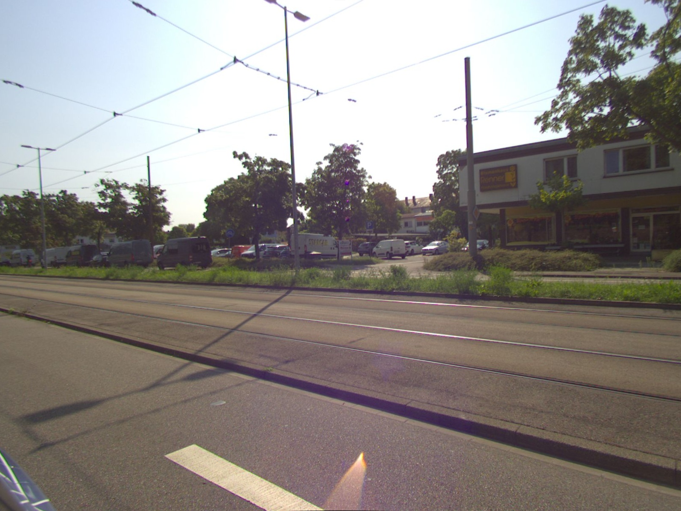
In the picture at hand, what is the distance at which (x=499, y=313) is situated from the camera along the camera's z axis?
8.44 m

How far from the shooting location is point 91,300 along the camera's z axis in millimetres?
14565

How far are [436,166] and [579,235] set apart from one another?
32.9 m

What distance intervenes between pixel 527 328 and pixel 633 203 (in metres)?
22.6

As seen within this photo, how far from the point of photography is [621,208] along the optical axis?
2470 cm

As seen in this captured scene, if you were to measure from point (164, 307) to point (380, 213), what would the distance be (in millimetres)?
42854

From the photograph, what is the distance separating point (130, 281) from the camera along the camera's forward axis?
22292 millimetres

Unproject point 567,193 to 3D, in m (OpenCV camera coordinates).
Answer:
(11.74, -3.09, 21.85)

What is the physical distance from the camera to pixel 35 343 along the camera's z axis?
762cm

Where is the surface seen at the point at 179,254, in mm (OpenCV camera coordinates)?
(-12806, -108, 33880)

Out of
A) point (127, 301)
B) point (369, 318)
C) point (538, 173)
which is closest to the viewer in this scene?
point (369, 318)

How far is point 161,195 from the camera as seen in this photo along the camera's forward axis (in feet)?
159

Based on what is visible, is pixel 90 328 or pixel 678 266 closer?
pixel 90 328

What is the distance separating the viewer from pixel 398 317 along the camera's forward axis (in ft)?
27.9

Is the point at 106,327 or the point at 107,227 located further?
the point at 107,227

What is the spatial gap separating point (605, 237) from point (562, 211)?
9.82ft

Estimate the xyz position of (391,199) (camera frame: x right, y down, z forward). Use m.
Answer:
(6.90, -7.40, 57.25)

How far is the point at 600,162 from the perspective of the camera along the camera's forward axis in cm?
2360

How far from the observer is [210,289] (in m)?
16.4

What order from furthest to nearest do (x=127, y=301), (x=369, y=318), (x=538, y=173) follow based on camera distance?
(x=538, y=173) > (x=127, y=301) > (x=369, y=318)

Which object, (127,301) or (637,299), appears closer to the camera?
(637,299)

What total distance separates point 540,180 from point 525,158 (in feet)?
5.42

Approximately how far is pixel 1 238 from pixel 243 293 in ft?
263
